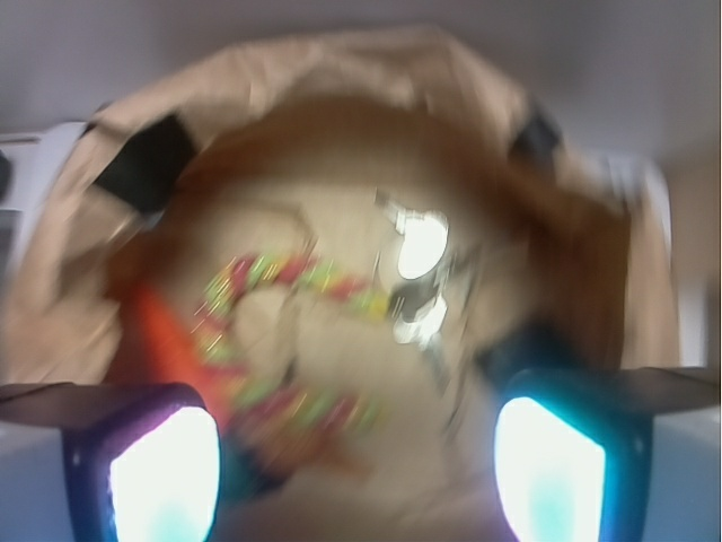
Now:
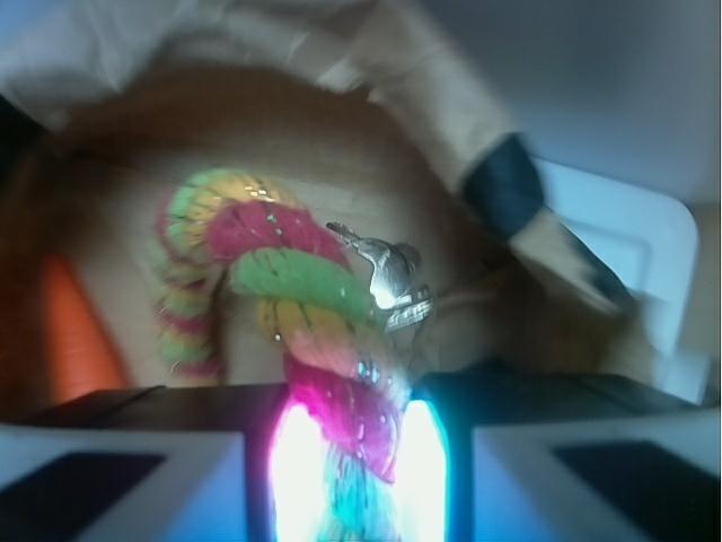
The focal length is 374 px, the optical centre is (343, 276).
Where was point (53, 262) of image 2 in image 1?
[155, 282]
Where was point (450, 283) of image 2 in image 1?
[487, 253]
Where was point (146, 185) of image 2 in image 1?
[229, 208]
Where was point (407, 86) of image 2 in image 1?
[460, 90]
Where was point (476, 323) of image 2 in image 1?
[514, 283]
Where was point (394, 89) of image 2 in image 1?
[449, 95]
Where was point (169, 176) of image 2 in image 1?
[248, 198]
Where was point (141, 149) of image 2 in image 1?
[223, 179]
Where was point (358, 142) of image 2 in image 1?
[397, 150]
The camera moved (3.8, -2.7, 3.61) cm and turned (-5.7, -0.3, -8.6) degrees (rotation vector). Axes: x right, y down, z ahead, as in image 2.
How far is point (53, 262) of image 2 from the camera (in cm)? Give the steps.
In image 1: (155, 282)
Lens distortion: too large to triangulate
Estimated depth ≈ 17.4 cm
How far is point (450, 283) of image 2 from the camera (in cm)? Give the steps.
In image 1: (487, 253)
Lens distortion: small
Corrected for the turn = (487, 253) rotated by (5.7, 0.3, 8.6) degrees = (495, 238)
Disparity in x = 495 - 450 = 45 px
Pixels from centre = 495 - 343 = 152 px
Depth = (focal length · move right - pixels from centre · move ahead) / disparity = (374 · 3.8 - 152 · 3.61) / 45 = (1421.2 - 548.72) / 45 = 872.48 / 45 = 19.4 cm
